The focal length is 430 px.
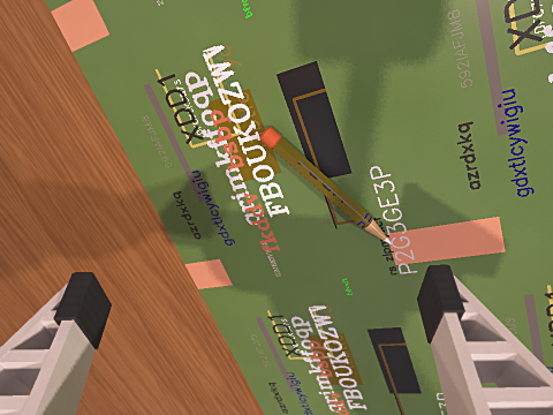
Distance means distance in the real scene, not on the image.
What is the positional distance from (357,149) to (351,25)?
56 mm

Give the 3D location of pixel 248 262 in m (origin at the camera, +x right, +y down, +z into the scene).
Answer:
(-0.017, 0.034, 0.265)

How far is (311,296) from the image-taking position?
26.3cm

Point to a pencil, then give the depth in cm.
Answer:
(320, 182), 21.4 cm

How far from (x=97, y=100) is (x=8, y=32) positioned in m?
0.059

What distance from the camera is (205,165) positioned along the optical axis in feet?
0.787

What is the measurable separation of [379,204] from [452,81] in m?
0.068

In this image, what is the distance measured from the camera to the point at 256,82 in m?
0.208

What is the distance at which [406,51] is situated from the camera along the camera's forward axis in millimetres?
181

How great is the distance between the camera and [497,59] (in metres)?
0.172

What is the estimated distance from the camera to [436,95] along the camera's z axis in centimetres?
18.6

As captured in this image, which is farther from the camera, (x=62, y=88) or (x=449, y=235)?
(x=62, y=88)

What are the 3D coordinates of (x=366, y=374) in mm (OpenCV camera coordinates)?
(59, 109, 281)

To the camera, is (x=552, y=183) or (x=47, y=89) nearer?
(x=552, y=183)

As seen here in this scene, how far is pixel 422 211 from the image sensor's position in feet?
0.702

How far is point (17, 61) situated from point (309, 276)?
20.6 centimetres

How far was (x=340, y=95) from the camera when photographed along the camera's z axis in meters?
0.198

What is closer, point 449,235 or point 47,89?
point 449,235
